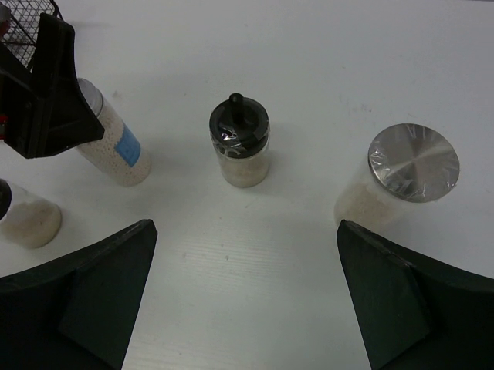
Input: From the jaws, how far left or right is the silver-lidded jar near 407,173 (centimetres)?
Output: Centering the tool tip on the silver-lidded jar near 407,173 calls for a sideways translation of 12.4 cm right.
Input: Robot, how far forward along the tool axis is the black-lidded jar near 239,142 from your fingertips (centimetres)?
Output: Along the gripper's pointing direction, the black-lidded jar near 239,142 lies ahead of the fingertips by 14.5 cm.
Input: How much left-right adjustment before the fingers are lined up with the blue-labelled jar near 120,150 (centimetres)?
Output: With respect to the gripper tips, the lateral displacement of the blue-labelled jar near 120,150 is 14.0 cm left.
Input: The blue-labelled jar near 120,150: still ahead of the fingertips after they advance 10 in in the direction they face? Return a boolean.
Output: false
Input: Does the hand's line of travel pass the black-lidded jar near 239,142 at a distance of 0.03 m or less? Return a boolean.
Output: false
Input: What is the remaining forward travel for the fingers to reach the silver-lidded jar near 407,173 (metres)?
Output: In the pointing direction, the distance still to close between the jaws and the silver-lidded jar near 407,173 is 0.076 m.
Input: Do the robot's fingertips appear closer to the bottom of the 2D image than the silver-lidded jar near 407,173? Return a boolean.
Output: True.
